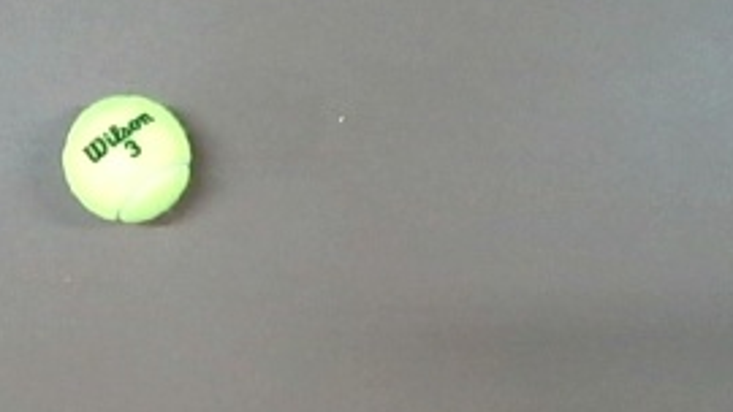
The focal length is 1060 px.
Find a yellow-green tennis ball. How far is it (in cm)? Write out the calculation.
Pixel: (131, 155)
Opposite edges: (63, 158), (188, 158)
Apparent size = 188 - 63 = 125 px
True size: about 6.6 cm
Depth = focal length * true size / apparent size = 1060 * 6.6 / 125 = 56.0 cm
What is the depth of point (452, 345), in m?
0.62
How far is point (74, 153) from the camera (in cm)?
55.9
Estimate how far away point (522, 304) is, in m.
0.62
